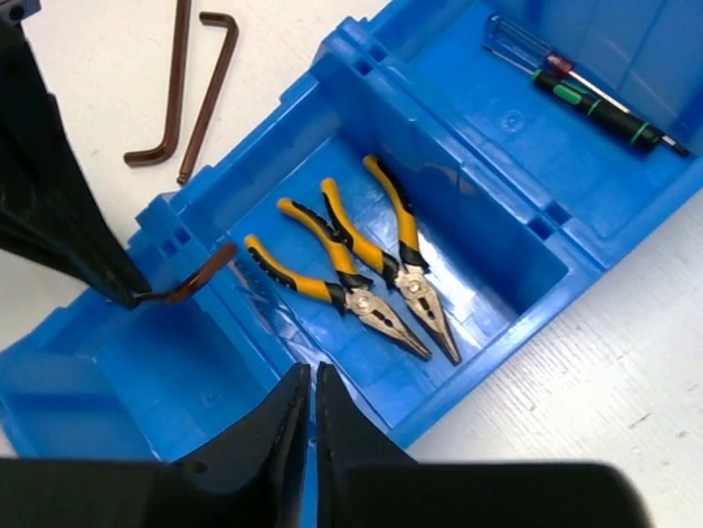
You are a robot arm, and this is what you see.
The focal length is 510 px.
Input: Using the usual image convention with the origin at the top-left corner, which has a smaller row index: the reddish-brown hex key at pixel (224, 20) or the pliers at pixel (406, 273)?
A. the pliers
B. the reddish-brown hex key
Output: B
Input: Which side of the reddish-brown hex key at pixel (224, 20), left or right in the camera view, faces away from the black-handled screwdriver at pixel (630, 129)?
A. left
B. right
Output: A
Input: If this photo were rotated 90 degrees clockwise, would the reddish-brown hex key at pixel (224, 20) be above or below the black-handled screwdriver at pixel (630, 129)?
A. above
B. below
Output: A
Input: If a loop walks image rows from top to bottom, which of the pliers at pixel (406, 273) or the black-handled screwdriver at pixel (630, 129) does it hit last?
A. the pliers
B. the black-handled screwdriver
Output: A
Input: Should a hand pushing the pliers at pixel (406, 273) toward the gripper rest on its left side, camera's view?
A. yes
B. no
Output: B
